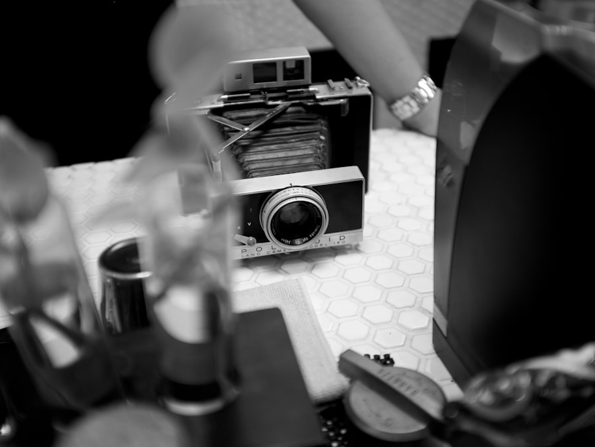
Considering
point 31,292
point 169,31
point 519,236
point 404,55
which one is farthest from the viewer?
point 404,55

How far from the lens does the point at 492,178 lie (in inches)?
15.7

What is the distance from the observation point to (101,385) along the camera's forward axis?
37 centimetres

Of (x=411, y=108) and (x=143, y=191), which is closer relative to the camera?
(x=143, y=191)

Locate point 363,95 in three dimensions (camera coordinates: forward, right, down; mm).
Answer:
(840, 94, -182)

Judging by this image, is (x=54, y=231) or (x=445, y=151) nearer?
(x=54, y=231)

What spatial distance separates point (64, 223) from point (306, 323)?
0.27 meters

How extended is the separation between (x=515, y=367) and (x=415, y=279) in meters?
0.36

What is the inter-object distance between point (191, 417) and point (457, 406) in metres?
0.17

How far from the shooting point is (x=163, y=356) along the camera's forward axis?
1.21 ft

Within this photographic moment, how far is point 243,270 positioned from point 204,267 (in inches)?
15.1

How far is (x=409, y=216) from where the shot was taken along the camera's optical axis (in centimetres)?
79

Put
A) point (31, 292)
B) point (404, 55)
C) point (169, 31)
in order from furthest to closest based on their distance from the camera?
point (404, 55) > point (31, 292) > point (169, 31)

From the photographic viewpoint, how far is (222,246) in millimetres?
318

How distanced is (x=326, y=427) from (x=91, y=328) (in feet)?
0.61

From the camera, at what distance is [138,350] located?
16.8 inches

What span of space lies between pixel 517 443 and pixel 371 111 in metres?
0.62

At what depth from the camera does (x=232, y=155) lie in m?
0.81

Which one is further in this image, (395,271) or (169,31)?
(395,271)

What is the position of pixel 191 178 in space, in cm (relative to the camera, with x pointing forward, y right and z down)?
(33, -6, -2)

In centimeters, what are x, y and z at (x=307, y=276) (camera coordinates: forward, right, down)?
(69, 1, 6)

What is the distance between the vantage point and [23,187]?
305mm

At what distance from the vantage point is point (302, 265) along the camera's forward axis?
2.34 ft
